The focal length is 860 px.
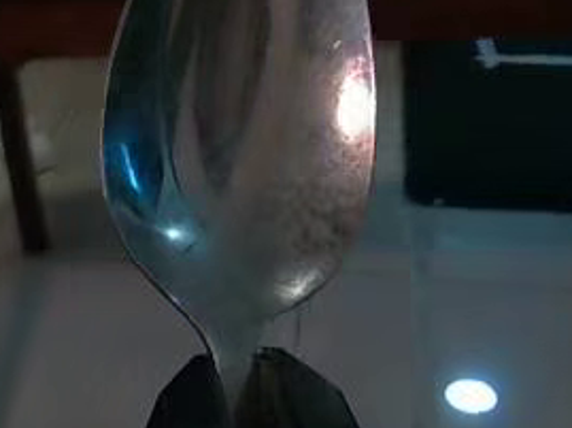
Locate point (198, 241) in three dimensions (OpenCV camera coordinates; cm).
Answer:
(-1.2, 0.4, 11.6)

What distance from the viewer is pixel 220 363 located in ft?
0.366

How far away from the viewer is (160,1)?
12.3 cm

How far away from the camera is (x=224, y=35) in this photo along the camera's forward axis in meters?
0.121

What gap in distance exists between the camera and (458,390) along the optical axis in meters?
1.071

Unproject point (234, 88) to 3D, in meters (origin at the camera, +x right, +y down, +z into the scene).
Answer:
(-0.007, -0.017, 0.120)

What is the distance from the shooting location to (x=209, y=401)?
0.090 metres

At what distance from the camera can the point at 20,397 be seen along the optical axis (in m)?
1.020

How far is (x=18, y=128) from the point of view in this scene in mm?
1196

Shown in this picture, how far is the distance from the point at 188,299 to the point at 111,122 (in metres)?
0.028

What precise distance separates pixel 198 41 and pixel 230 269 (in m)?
0.032

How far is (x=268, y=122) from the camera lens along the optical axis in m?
0.120

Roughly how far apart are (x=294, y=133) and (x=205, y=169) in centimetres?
1.3

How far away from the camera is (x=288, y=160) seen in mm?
120

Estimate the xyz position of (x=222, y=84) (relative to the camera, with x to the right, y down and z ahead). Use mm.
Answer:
(-9, -18, 120)
